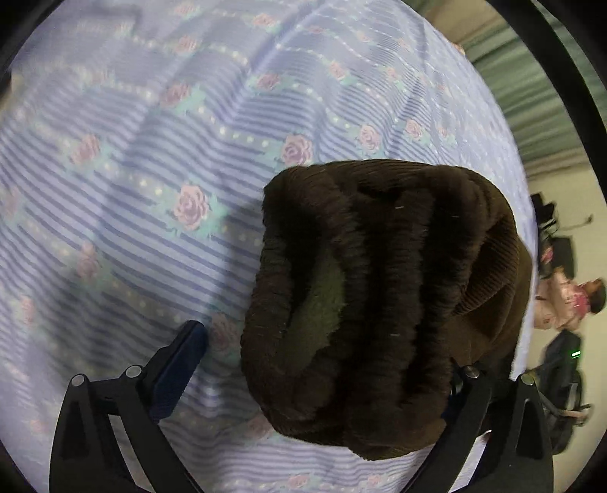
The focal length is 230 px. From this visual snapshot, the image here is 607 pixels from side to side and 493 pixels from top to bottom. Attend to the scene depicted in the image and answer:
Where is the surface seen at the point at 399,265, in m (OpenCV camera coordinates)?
(0.028, 0.002, 0.061)

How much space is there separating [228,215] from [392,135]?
0.459 feet

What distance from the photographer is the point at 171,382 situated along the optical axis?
6.8 cm

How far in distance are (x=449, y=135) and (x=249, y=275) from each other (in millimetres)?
257

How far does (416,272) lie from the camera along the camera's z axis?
6.1 centimetres

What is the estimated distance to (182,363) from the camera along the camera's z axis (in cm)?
7.7

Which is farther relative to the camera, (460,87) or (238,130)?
(460,87)

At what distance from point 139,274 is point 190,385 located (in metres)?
0.058

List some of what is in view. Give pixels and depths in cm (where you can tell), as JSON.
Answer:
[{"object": "bed", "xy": [152, 190], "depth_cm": 9.2}, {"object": "brown pants", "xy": [379, 303]}]

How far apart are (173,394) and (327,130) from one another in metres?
0.160

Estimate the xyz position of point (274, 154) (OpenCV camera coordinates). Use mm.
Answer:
(-14, -54, 115)

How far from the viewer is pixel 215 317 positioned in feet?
0.324

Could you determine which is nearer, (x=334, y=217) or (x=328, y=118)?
(x=334, y=217)

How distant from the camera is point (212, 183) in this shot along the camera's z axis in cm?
10.3

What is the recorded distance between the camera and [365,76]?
15.1cm

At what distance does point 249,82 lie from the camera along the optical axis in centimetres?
11.3

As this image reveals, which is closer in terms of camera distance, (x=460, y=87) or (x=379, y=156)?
(x=379, y=156)

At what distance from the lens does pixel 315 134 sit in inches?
4.92
